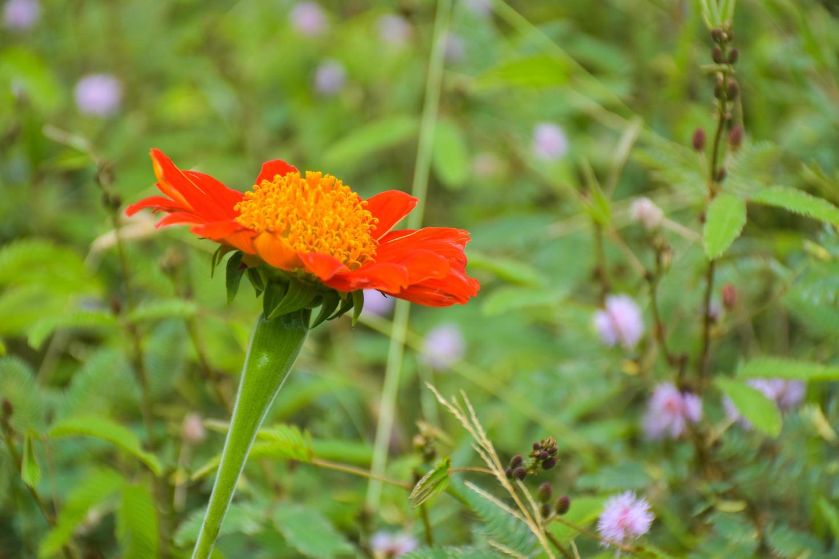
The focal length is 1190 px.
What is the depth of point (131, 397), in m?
0.342
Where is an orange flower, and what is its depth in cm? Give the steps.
Position in the image: (319, 230)
Edges: (158, 187), (476, 280)
Apparent size = √((476 − 158)² + (280 − 187)²) = 331 px
Real size ≈ 6.8 cm
Depth = focal length × real size / apparent size = 1190 × 6.8 / 331 = 24.4 cm
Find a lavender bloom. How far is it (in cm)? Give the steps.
Position in the image: (670, 412)
Edges: (644, 430), (696, 395)
Apparent size = √((696 − 644)² + (430 − 395)²) = 63 px
Real size ≈ 1.7 cm
Depth = focal length × real size / apparent size = 1190 × 1.7 / 63 = 32.1 cm
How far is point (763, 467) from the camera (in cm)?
30.2
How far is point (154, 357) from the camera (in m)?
0.342
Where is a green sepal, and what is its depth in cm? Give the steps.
Position in the image: (234, 275)
Edges: (228, 304), (237, 251)
Apparent size = √((237 − 228)² + (304 − 251)²) = 54 px
Real size ≈ 1.1 cm
Depth = focal length × real size / apparent size = 1190 × 1.1 / 54 = 24.2 cm
